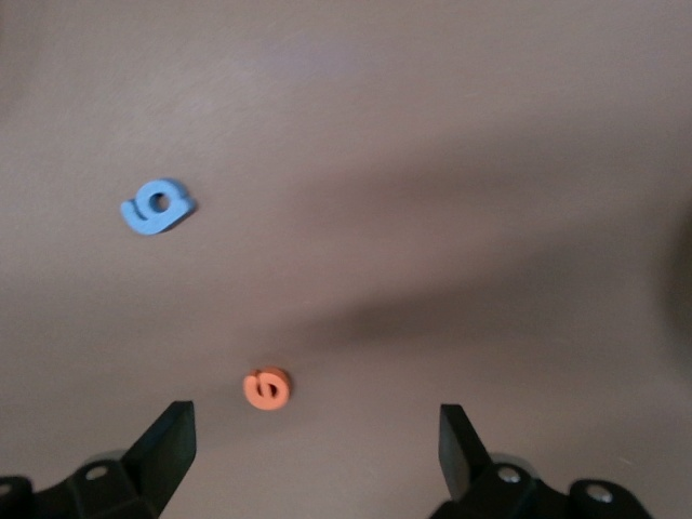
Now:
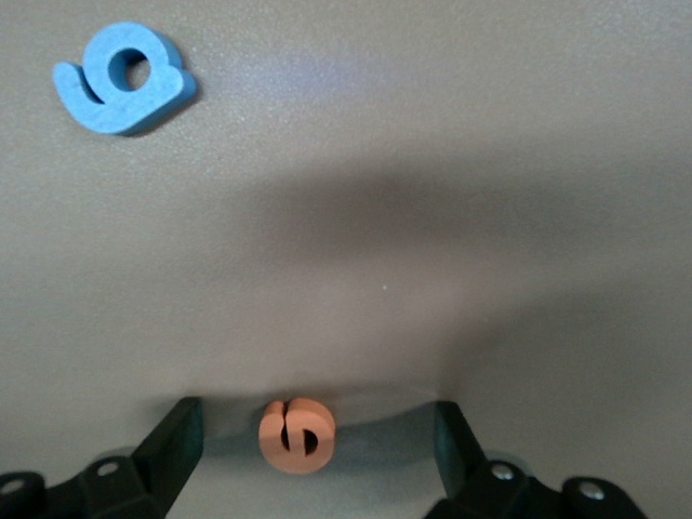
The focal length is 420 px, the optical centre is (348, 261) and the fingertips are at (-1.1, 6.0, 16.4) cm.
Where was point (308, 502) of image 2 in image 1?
[279, 427]
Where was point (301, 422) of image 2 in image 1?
[267, 380]
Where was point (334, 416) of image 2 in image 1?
[287, 374]
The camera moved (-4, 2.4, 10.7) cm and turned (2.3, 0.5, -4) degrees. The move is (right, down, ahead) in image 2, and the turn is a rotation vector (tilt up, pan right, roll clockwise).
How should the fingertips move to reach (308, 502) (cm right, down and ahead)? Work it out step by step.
Same point in image 1: (279, 427)
Lens distortion: small
With the camera's turn undone = (279, 427) rotated by (-2.3, -0.5, 4) degrees = (262, 442)
Parallax in y = 442 - 502 = -60 px
Pixels from centre = 442 - 261 = 181 px
Depth = (focal length · move down - pixels from centre · move ahead) / parallax = (420 · 2.4 - 181 · 10.7) / (-60) = (1008 - 1936.7) / (-60) = -928.7 / (-60) = 15.5 cm
Right of the camera = (x - centre x) · depth / focal length = (308 - 348) · 15.5 / 420 = -1.5 cm
Down from the camera = (y - centre y) · depth / focal length = (502 - 261) · 15.5 / 420 = 8.9 cm
From the fingertips = (right, down, depth) - fingertips = (-1.5, 8.9, 15.5) - (-1.1, 6.0, 16.4) = (-0.4, 2.9, -0.9) cm
Between the fingers? no
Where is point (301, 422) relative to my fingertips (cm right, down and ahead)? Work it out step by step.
Same point in image 1: (267, 380)
Lens distortion: small
With the camera's turn undone = (267, 380) rotated by (-2.3, -0.5, 4) degrees = (253, 392)
Parallax in x = 253 - 301 = -48 px
Pixels from centre = 253 - 348 = -95 px
Depth = (focal length · move right - pixels from centre · move ahead) / parallax = (420 · (-4) - (-95) · 10.7) / (-48) = (-1680 - (-1016.5)) / (-48) = -663.5 / (-48) = 13.8 cm
Right of the camera = (x - centre x) · depth / focal length = (301 - 348) · 13.8 / 420 = -1.5 cm
Down from the camera = (y - centre y) · depth / focal length = (422 - 261) · 13.8 / 420 = 5.3 cm
From the fingertips = (right, down, depth) - fingertips = (-1.5, 5.3, 13.8) - (-1.1, 6.0, 16.4) = (-0.4, -0.7, -2.6) cm
Between the fingers? yes
